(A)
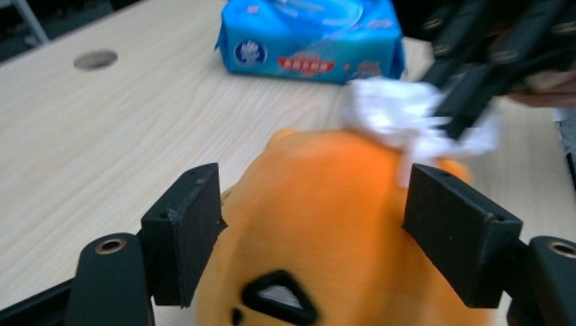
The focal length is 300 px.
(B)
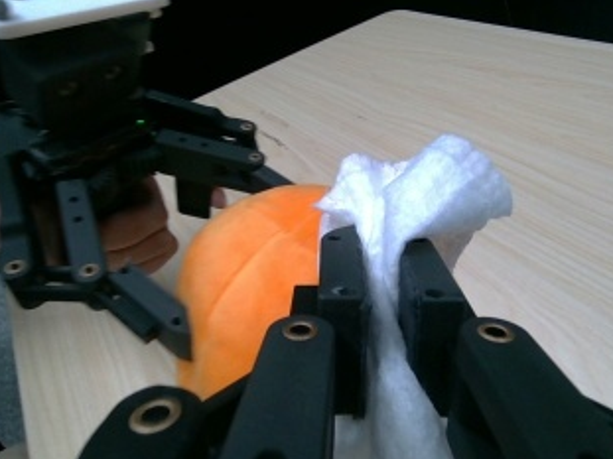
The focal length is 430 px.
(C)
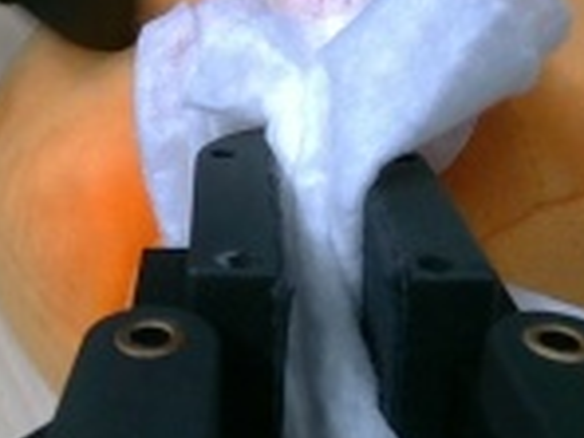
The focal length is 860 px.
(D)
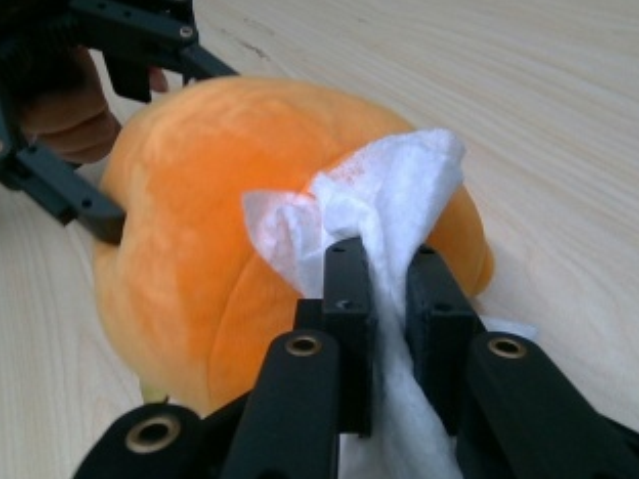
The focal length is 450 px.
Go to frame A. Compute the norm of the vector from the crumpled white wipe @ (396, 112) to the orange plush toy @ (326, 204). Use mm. 50 mm
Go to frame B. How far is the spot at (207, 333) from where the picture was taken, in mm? 110 mm
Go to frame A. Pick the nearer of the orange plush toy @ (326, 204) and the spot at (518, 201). the orange plush toy @ (326, 204)
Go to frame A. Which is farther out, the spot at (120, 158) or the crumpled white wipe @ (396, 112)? the spot at (120, 158)
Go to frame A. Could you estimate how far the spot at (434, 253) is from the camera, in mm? 81 mm
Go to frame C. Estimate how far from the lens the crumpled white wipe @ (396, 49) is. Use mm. 97 mm
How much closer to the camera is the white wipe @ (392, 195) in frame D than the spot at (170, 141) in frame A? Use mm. 166 mm
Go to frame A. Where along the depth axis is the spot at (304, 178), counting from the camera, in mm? 120 mm
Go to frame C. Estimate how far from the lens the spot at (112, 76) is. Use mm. 112 mm
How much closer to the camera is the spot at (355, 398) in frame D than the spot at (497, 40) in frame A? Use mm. 76 mm
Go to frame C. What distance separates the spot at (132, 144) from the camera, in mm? 104 mm
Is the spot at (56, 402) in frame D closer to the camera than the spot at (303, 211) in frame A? no
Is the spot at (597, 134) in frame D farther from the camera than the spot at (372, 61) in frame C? yes
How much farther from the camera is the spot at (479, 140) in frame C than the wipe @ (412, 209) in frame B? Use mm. 22 mm
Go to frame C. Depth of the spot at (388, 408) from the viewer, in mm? 81 mm
